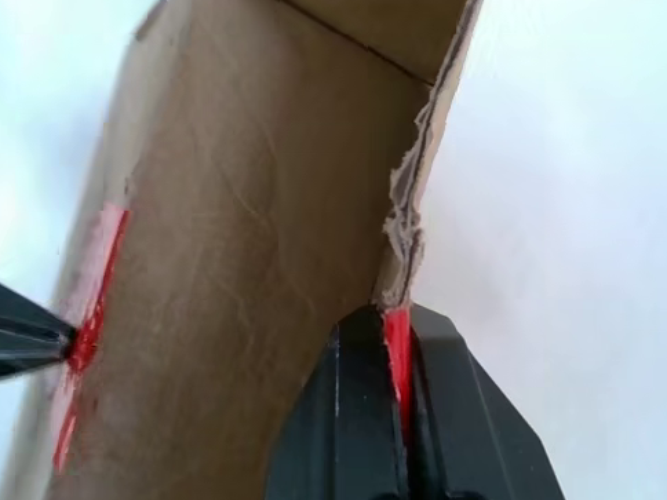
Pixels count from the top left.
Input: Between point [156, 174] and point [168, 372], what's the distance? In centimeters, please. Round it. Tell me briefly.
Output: Measured point to point, point [156, 174] and point [168, 372] are 4 cm apart.
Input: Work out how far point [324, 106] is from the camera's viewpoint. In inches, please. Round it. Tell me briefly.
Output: The distance from the camera to point [324, 106] is 5 in.
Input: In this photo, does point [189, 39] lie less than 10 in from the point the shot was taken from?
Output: yes
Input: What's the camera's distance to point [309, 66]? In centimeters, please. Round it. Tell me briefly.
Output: In camera coordinates, point [309, 66] has a depth of 14 cm.
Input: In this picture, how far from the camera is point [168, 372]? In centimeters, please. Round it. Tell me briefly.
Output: From the viewpoint of this photo, point [168, 372] is 11 cm away.
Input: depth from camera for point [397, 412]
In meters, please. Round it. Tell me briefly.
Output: The distance between the lens and point [397, 412] is 0.06 m.
